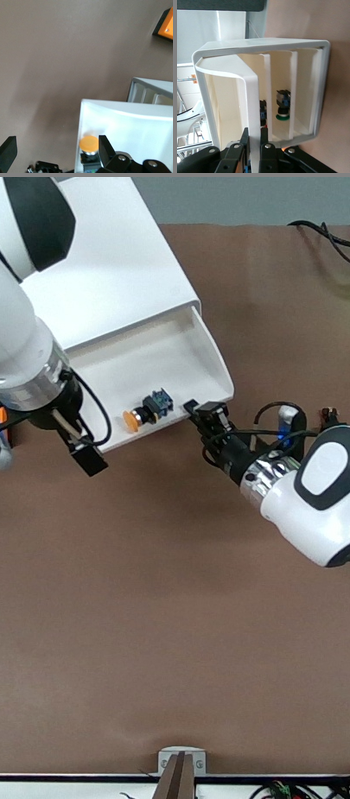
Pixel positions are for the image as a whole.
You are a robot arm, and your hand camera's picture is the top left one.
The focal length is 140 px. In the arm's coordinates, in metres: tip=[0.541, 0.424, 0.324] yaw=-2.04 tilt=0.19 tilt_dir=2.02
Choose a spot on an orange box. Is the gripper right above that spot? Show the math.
Orange box: pixel (171, 23)
Going straight down, the gripper lands at: (73, 79)
Error right in the picture ≈ 0.251 m
Error up in the picture ≈ 0.161 m
Picture right, in the arm's axes = (cos(yaw), sin(yaw)) = (cos(-2.04), sin(-2.04)) = (-0.452, -0.892)
Picture up, in the arm's axes = (-sin(yaw), cos(yaw)) = (0.892, -0.452)
Move = error right * picture right + error up * picture up = 0.251 * (-0.452, -0.892) + 0.161 * (0.892, -0.452) = (0.030, -0.297) m
New position = tip + move = (0.541, 0.424) + (0.030, -0.297) = (0.571, 0.127) m
Length of the move = sqrt(0.030^2 + (-0.297)^2) = 0.299 m
Lined up (within 0.02 m)? 0.299 >= 0.02, so no
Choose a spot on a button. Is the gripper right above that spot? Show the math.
Button: pixel (89, 143)
Going straight down, the gripper lands at: (73, 79)
Error right in the picture ≈ 0.044 m
Error up in the picture ≈ -0.071 m
Picture right, in the arm's axes = (cos(yaw), sin(yaw)) = (cos(-2.04), sin(-2.04)) = (-0.452, -0.892)
Picture up, in the arm's axes = (-sin(yaw), cos(yaw)) = (0.892, -0.452)
Move = error right * picture right + error up * picture up = 0.044 * (-0.452, -0.892) + (-0.071) * (0.892, -0.452) = (-0.083, -0.007) m
New position = tip + move = (0.541, 0.424) + (-0.083, -0.007) = (0.458, 0.417) m
Length of the move = sqrt((-0.083)^2 + (-0.007)^2) = 0.083 m
Lined up (within 0.02 m)? 0.083 >= 0.02, so no
